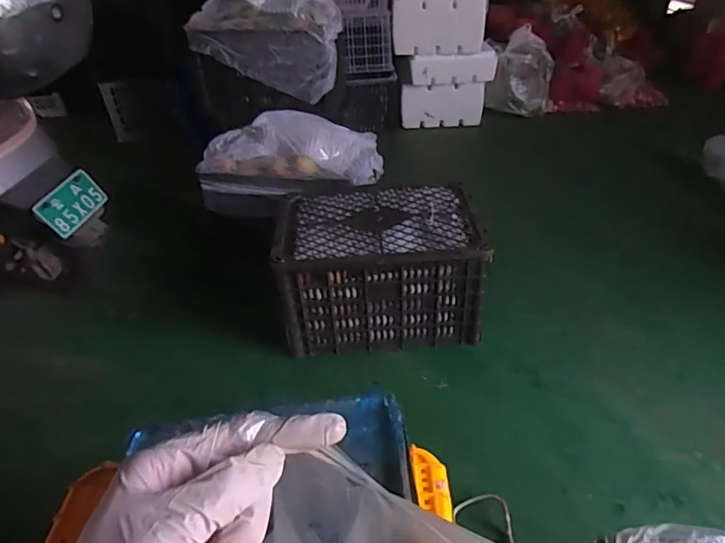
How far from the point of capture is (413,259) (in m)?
1.142

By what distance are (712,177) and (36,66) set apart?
221.4 centimetres

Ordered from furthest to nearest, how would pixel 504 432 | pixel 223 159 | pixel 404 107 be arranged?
pixel 404 107, pixel 223 159, pixel 504 432

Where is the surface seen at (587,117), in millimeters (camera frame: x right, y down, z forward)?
(1160, -795, 2594)

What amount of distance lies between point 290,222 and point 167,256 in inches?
31.31

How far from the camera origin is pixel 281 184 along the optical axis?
152.8 cm

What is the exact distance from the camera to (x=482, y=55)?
2304 millimetres

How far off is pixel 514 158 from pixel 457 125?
383 millimetres

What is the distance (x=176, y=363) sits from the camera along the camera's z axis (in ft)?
5.859

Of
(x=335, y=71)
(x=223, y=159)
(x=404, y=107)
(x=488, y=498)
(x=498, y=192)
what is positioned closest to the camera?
(x=488, y=498)

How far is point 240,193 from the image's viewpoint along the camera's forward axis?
1.575 metres

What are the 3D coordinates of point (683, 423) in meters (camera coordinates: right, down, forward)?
(0.677, 0.321, 1.056)

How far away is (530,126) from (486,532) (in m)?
2.166

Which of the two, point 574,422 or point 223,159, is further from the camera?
point 223,159

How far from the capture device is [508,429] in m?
1.076

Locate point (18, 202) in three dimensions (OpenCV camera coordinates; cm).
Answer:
(-76.7, -15.5, 116.8)

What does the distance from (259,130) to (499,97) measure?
56.77 inches

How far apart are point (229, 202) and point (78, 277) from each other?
1.602 feet

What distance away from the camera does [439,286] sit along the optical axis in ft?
3.887

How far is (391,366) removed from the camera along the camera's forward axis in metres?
1.219

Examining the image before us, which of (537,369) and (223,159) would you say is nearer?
(537,369)

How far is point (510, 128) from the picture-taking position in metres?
2.569

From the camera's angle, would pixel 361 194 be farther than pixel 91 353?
No
